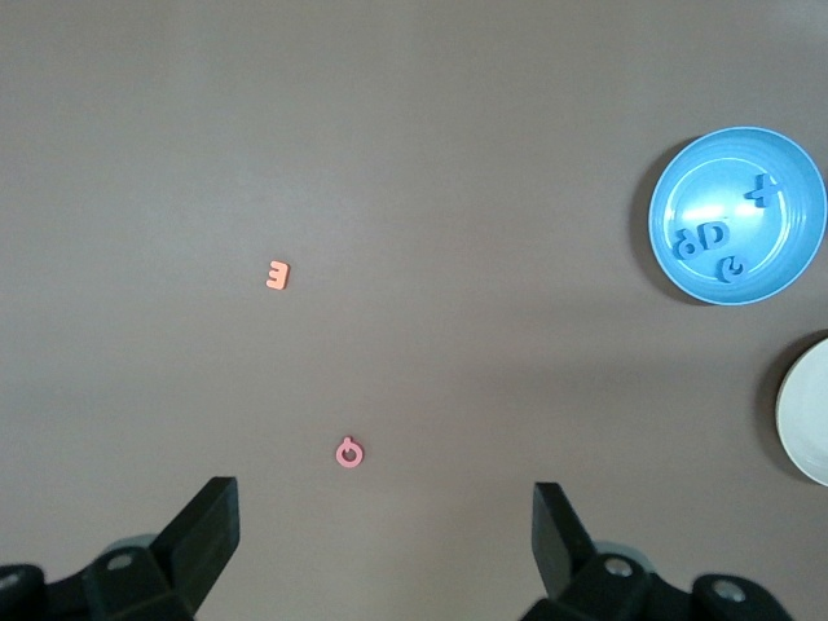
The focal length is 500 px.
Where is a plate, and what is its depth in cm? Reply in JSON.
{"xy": [738, 206], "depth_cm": 58.2}
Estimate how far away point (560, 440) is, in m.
0.623
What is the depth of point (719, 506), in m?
0.629
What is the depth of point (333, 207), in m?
0.596
